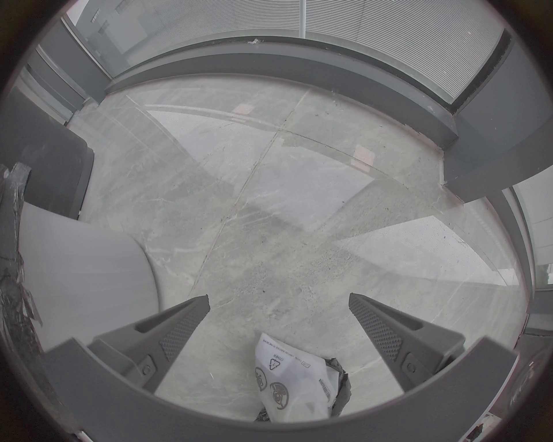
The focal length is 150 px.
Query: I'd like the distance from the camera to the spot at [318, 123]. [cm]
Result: 18.0 cm.
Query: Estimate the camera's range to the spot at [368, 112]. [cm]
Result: Around 17.8 cm.
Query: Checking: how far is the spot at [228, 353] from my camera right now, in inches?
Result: About 5.5 in from the camera.
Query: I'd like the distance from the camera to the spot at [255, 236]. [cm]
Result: Roughly 16.3 cm.
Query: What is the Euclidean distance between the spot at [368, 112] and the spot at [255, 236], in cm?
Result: Roughly 25.2 cm in a straight line.
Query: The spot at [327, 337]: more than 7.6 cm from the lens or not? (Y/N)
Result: Y.
